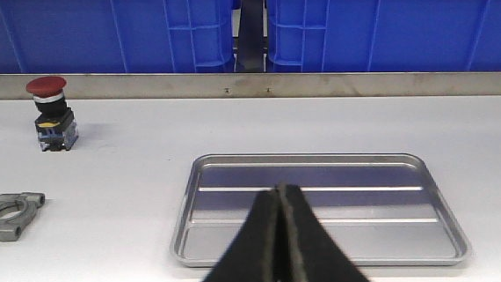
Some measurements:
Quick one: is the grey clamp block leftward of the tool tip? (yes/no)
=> Yes.
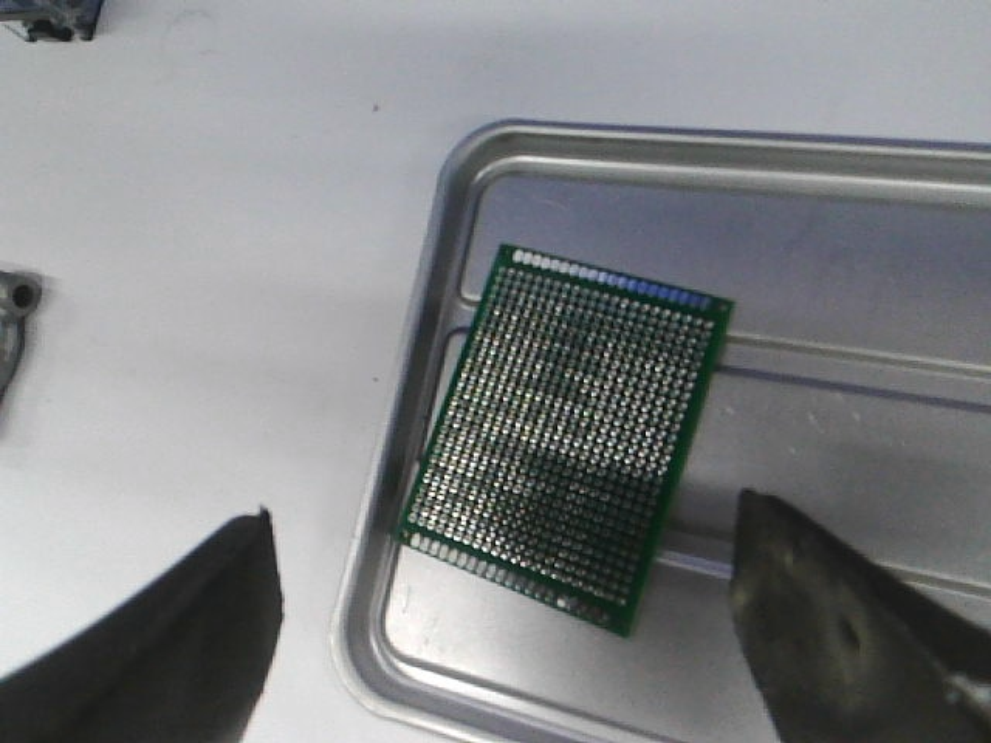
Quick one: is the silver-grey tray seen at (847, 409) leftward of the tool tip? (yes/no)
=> No.
